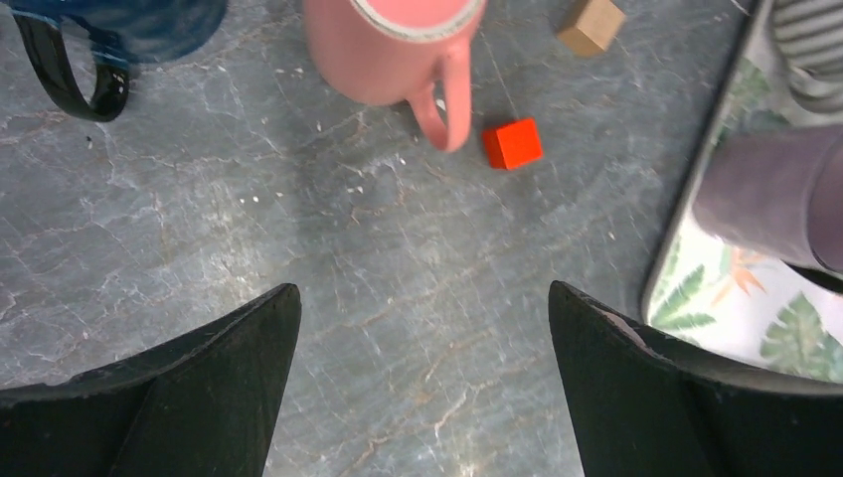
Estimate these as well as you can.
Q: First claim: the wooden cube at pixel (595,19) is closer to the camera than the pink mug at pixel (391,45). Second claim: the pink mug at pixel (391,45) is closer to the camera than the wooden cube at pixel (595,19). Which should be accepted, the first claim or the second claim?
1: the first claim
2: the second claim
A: 2
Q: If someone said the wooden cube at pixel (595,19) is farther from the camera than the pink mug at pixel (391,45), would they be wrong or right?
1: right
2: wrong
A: 1
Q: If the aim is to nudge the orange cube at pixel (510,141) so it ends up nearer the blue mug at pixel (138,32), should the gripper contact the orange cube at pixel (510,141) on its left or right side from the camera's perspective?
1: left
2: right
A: 2
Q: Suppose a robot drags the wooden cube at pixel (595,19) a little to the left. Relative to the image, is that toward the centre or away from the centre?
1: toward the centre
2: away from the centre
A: 1
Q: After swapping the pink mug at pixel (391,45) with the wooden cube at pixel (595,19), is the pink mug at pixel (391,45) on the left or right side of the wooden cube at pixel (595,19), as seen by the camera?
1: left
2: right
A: 2
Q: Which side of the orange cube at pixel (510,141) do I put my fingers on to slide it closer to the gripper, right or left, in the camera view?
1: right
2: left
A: 1
